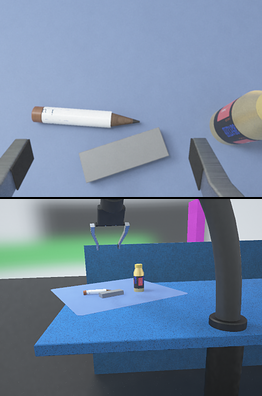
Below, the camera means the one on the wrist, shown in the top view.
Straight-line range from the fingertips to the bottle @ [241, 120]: 150 mm.
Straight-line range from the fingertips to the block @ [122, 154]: 164 mm.
